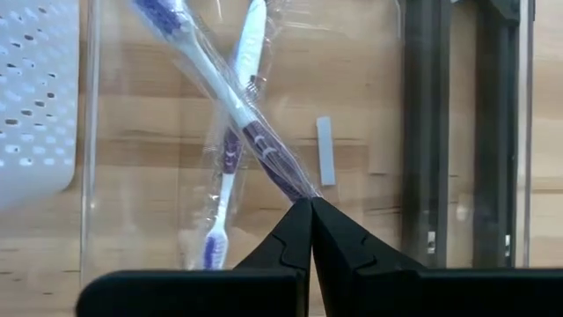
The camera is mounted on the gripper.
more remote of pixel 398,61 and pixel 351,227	Pixel 398,61.
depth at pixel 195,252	18.1cm.
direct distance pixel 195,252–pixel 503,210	20.8cm.
